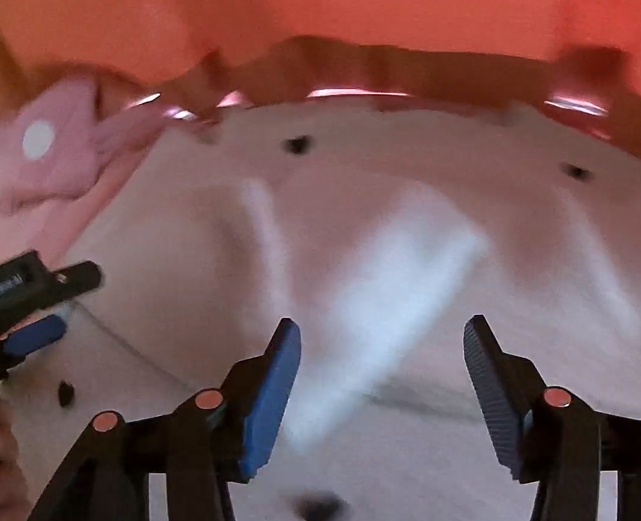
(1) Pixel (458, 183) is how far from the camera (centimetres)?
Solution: 22.9
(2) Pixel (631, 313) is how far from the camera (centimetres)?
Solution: 14.6
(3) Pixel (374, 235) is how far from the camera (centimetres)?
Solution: 21.4
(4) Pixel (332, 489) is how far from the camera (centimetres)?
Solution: 13.6
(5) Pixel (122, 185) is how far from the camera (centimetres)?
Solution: 32.9
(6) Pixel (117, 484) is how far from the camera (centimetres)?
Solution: 5.4
